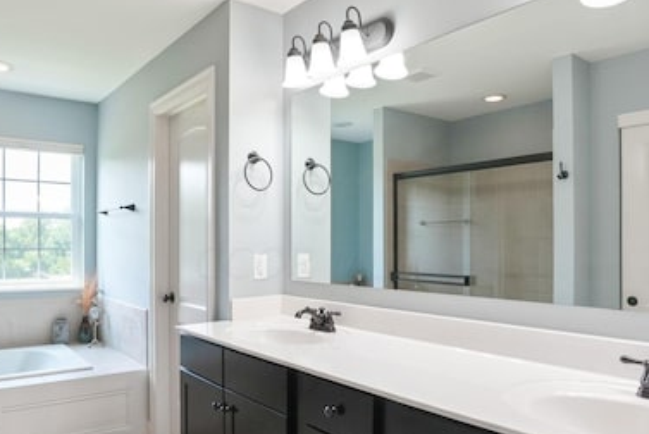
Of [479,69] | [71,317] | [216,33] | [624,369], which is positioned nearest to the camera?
[624,369]

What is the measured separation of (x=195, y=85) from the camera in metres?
2.77

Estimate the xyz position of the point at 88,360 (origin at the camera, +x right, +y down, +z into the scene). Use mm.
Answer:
(-1583, 966, 3354)

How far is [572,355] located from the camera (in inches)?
57.5

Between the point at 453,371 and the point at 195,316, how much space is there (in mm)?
1792

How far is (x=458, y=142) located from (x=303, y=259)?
3.22 ft

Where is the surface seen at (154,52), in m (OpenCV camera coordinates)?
(-1.03, -0.98, 3.19)

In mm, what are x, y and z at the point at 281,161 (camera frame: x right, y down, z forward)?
(-220, -274, 2640)

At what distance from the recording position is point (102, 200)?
4.05 m

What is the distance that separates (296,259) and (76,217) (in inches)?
98.7

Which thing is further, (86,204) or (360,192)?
(86,204)

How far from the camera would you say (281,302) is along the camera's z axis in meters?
2.56

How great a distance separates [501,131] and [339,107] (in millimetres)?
834

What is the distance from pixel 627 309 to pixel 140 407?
2.80 metres

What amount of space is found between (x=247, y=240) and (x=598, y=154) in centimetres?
153

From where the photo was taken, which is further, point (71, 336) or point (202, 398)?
point (71, 336)

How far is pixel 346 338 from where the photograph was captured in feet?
6.57

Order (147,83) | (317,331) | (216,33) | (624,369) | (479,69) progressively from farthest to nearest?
1. (147,83)
2. (216,33)
3. (317,331)
4. (479,69)
5. (624,369)

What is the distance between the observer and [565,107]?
1.59 metres

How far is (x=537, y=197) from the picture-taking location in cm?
164

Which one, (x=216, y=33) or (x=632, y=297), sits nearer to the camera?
(x=632, y=297)

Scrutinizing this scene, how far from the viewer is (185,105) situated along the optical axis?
9.78 ft

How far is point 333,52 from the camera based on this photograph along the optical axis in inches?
93.3
